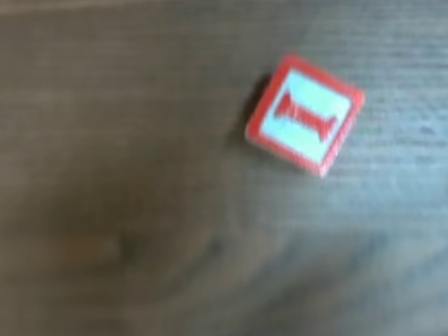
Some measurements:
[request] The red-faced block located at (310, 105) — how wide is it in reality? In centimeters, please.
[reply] 2.9 cm
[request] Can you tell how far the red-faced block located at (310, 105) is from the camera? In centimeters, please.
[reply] 16.9 cm
